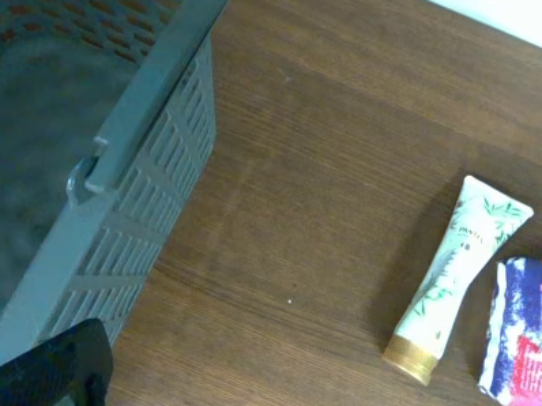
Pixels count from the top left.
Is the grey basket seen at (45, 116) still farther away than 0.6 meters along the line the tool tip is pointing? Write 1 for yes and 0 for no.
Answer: 0
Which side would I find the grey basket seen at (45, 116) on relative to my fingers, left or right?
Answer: From what I can see, left.
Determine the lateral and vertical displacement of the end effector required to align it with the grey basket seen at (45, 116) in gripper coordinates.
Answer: It's 0.277 meters to the left and 0.055 meters down.
